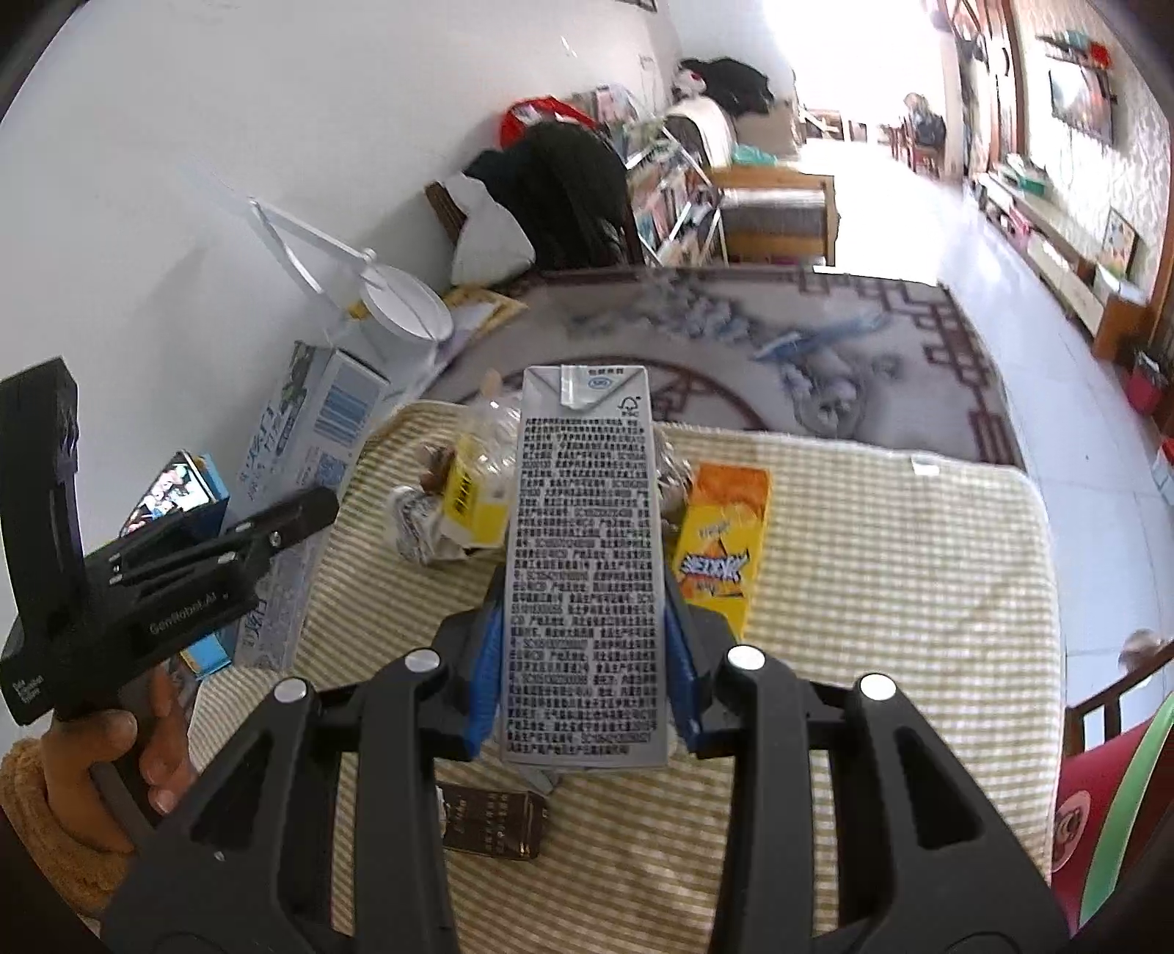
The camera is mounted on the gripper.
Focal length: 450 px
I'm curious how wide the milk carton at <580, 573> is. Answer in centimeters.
3.7 centimeters

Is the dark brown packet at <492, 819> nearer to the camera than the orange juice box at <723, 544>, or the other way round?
The dark brown packet

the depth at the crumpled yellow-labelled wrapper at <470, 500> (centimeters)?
32.8 centimeters

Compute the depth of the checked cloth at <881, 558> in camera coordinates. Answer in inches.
10.6 inches

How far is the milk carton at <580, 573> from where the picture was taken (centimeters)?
10.3 centimeters

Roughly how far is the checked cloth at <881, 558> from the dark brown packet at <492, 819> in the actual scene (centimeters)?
31.1 centimeters

